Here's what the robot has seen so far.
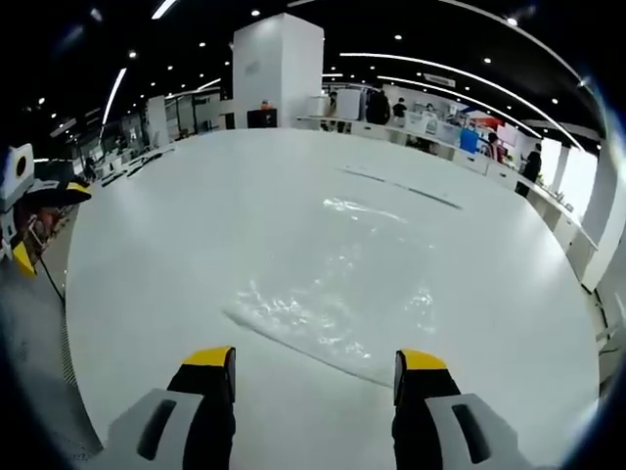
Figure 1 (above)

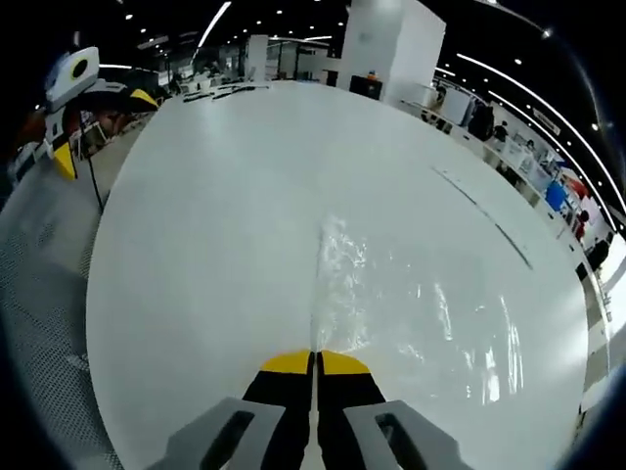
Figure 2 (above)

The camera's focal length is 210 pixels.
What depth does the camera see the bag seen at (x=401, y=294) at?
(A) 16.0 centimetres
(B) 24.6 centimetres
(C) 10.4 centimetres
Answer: (A) 16.0 centimetres
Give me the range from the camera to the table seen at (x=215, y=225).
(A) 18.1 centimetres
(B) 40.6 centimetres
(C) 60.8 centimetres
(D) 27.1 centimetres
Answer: (A) 18.1 centimetres
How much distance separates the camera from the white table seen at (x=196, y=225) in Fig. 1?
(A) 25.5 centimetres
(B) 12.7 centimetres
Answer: (A) 25.5 centimetres
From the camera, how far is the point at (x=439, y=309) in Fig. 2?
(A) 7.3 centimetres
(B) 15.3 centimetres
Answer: (B) 15.3 centimetres
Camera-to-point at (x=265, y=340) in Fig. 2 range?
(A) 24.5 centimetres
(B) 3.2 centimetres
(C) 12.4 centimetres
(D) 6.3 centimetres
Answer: (C) 12.4 centimetres
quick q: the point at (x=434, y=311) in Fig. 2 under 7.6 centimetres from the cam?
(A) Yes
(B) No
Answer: (B) No
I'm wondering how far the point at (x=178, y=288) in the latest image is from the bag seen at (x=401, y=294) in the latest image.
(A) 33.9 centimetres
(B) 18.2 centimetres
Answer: (B) 18.2 centimetres
